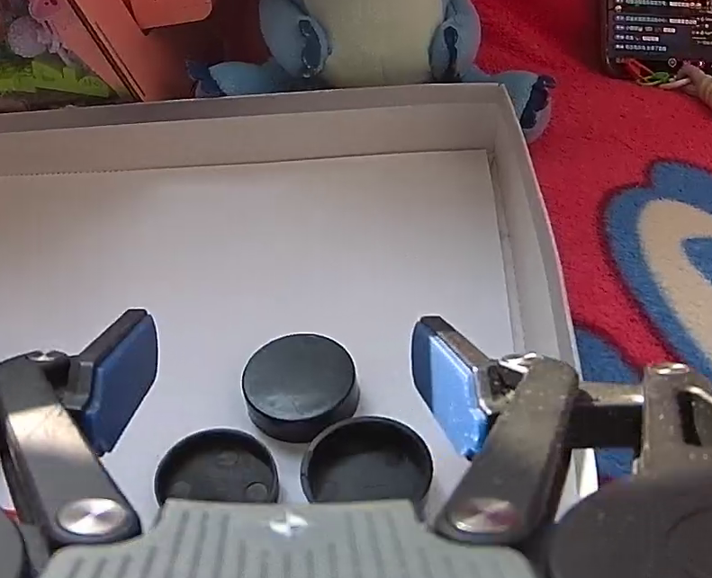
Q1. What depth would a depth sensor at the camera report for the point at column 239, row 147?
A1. 0.283 m

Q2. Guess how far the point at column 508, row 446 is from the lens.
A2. 0.077 m

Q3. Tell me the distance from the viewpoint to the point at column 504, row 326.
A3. 0.213 m

